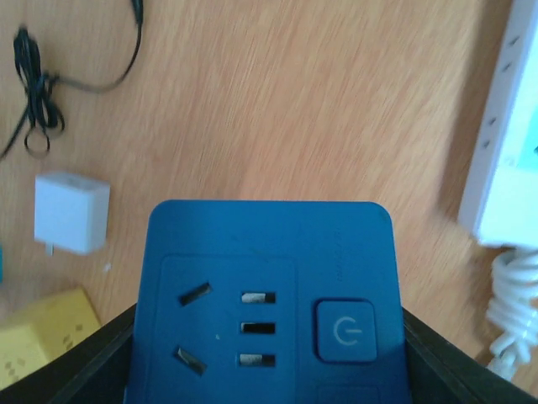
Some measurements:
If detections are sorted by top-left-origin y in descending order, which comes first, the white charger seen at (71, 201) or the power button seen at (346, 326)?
the power button

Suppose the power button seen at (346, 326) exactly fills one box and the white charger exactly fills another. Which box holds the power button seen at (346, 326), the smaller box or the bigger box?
the smaller box

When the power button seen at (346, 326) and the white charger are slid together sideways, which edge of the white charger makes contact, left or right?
right

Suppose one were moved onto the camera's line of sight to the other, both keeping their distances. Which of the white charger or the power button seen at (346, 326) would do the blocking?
the power button

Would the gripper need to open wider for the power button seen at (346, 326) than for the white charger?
no

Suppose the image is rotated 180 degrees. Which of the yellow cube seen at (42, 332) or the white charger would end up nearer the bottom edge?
the white charger

